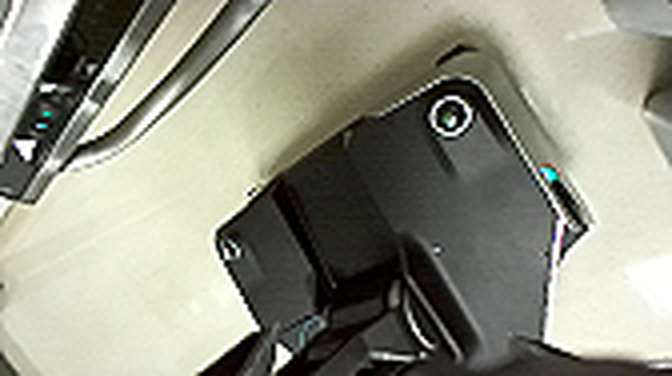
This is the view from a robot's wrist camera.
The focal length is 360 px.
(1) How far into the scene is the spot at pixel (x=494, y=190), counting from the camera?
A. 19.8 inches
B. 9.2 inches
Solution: A
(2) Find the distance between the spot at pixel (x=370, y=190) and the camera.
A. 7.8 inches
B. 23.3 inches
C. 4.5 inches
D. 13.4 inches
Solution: B
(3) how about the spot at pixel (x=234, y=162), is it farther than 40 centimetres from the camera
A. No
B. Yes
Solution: B
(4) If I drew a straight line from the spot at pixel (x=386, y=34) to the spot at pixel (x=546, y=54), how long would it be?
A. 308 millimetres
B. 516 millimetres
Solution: A
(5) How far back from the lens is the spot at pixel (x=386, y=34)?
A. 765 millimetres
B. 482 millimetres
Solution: A
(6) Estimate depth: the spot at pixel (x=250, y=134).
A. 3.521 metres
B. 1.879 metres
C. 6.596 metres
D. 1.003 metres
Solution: D
